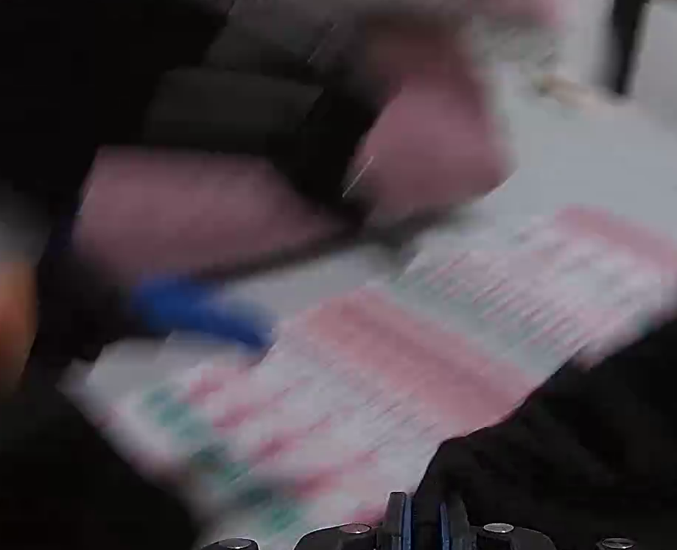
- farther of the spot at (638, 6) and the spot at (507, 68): spot at (638, 6)
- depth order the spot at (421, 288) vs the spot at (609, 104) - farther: spot at (609, 104)
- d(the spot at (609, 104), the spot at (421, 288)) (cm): 121.0
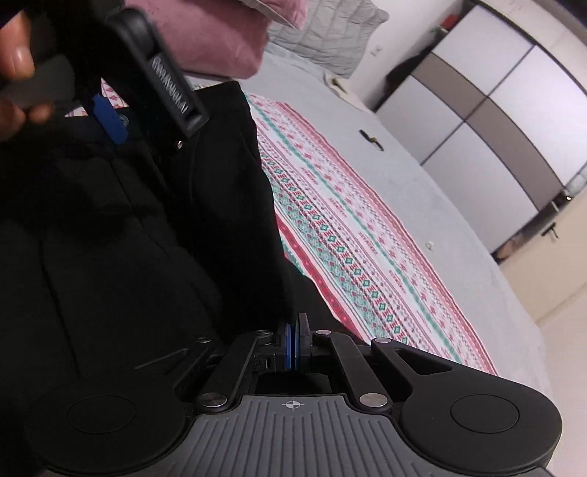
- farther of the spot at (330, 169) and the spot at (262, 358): spot at (330, 169)
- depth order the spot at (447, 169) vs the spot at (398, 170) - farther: spot at (447, 169)
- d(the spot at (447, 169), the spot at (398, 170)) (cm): 126.0
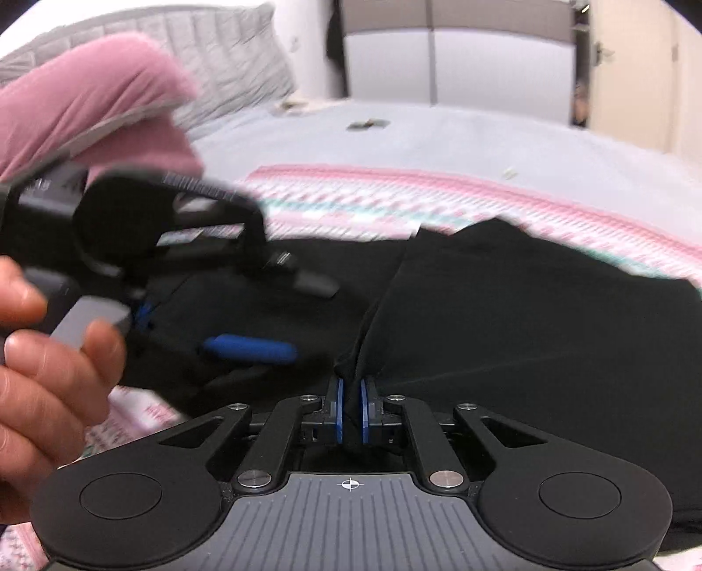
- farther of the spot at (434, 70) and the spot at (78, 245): spot at (434, 70)
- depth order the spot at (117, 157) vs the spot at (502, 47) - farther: spot at (502, 47)
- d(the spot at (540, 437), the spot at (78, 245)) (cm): 18.4
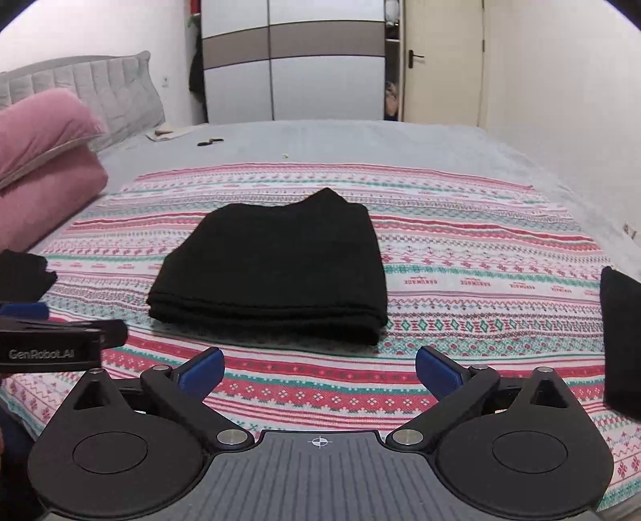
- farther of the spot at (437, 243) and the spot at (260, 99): spot at (260, 99)
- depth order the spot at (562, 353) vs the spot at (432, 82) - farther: spot at (432, 82)
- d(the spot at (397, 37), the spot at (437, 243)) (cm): 204.0
